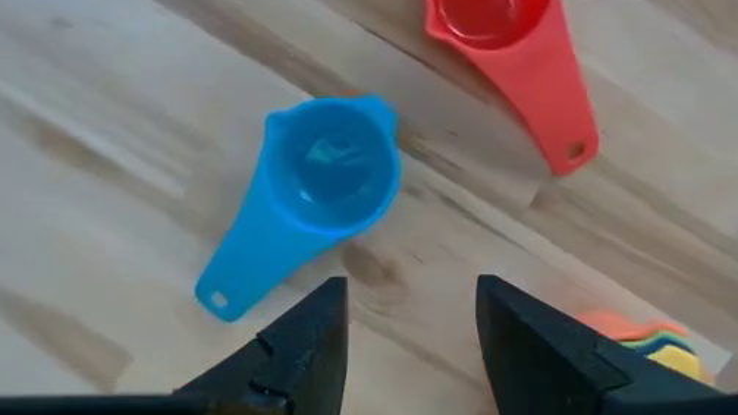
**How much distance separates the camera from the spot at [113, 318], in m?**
approx. 0.278 m

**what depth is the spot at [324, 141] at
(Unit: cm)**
approx. 24.0 cm

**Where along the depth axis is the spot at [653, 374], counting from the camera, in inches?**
approx. 2.5 in

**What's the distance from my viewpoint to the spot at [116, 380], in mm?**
approx. 283 mm

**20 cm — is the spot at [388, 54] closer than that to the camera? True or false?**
false

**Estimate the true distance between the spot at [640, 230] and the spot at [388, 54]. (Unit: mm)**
approx. 169 mm

